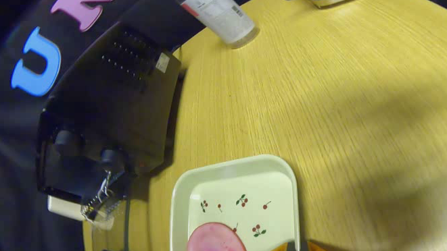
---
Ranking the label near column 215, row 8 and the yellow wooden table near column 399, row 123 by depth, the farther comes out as the label.
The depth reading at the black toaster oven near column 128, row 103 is 284 mm.
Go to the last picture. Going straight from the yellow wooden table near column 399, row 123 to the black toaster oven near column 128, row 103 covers 307 mm.
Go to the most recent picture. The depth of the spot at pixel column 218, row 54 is 388 mm.
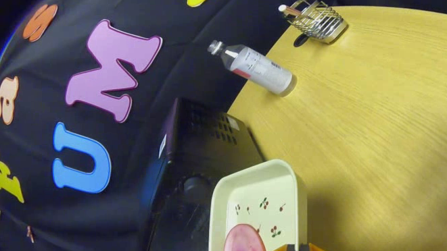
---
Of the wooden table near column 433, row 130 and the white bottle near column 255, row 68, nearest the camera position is the wooden table.
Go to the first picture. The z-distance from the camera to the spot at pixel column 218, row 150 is 259 mm.
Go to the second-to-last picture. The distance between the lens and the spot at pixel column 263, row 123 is 231 mm.
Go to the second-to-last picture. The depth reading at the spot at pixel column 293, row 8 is 325 mm.
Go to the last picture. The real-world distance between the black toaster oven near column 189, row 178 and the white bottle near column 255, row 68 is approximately 258 mm.
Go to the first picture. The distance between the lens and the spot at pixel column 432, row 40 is 136 mm.
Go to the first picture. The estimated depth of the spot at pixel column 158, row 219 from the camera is 287 mm.
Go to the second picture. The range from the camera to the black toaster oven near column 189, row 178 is 282 mm.
